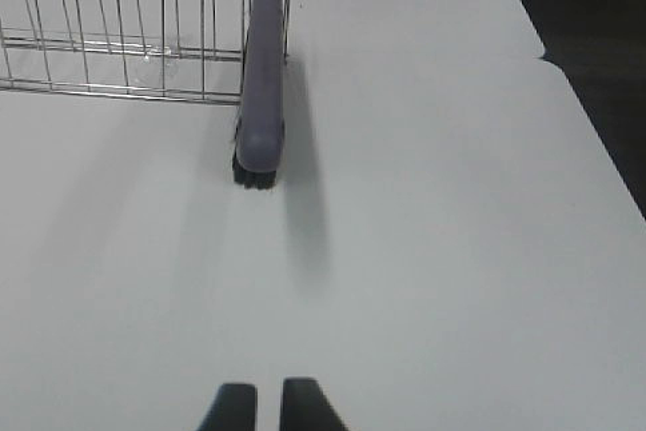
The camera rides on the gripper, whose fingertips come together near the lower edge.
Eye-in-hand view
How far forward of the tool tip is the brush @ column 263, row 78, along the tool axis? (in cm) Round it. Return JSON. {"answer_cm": 38}
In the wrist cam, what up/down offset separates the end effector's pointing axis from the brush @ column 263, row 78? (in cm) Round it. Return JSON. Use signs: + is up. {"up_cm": 2}
